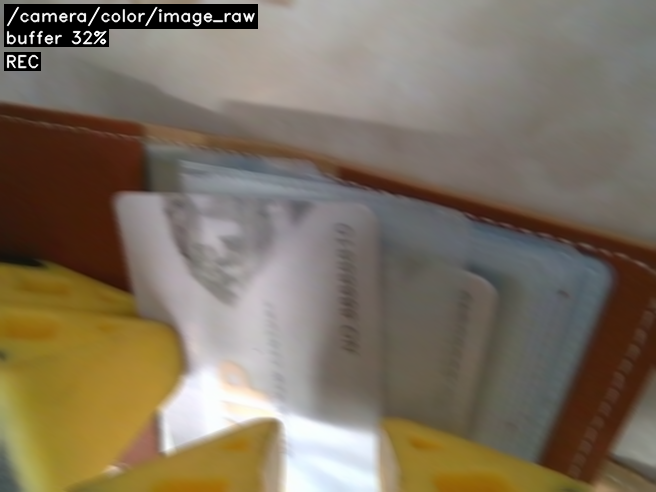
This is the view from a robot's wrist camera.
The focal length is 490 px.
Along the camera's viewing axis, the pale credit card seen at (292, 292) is 89mm out.
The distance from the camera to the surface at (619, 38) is 65mm.
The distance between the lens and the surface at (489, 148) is 78mm.
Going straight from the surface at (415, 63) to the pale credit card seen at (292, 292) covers 44mm.
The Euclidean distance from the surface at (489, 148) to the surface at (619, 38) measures 22mm.
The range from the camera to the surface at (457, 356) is 82mm.
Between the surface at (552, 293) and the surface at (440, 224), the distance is 20mm.
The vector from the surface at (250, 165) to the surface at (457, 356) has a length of 50mm.
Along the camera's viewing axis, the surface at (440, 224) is 75mm out.
